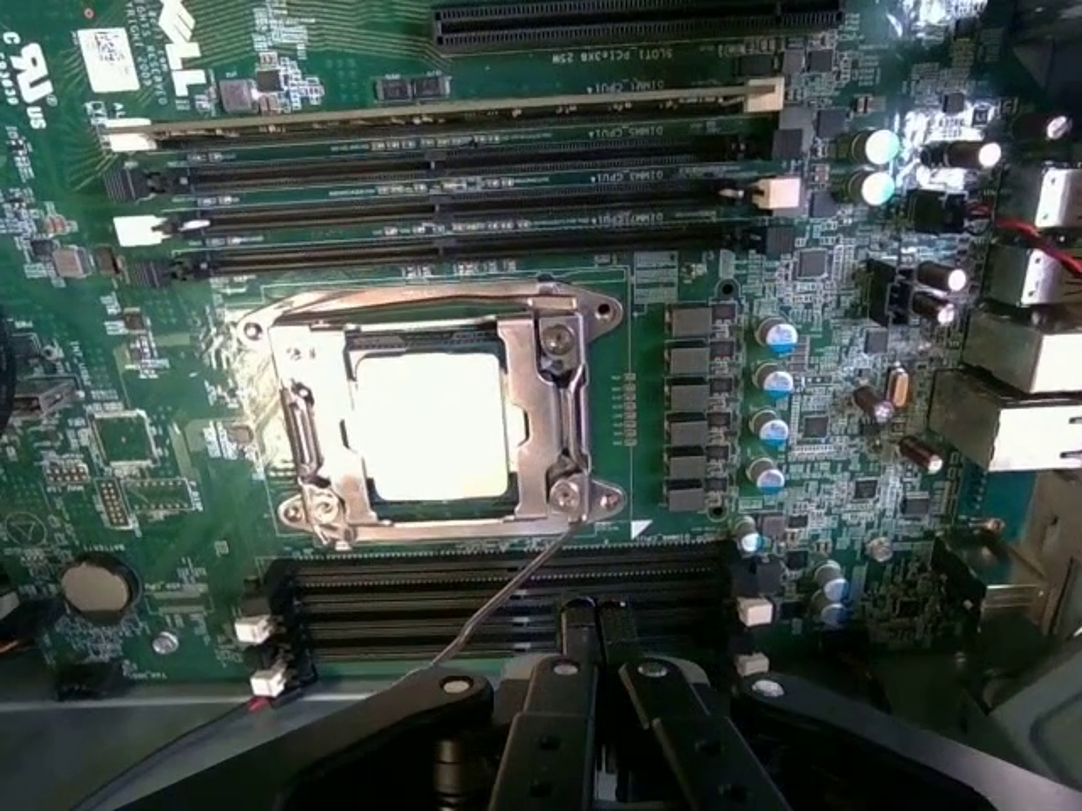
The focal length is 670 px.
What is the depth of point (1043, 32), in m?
0.150
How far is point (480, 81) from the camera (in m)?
0.155
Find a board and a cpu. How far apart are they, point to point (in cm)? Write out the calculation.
Board: at (186, 509), depth ~ 19.9 cm
Cpu: at (433, 423), depth ~ 17.9 cm
Offset in the image plane ~ 8.2 cm
Depth offset = 19.9 - 17.9 = 2.0 cm
Straight-line distance = sqrt(offset in the image plane**2 + depth offset**2) = sqrt(8.2**2 + 2.0**2) = 8.4 cm
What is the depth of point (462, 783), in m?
0.094
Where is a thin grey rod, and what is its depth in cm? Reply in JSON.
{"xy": [508, 590], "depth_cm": 20.1}
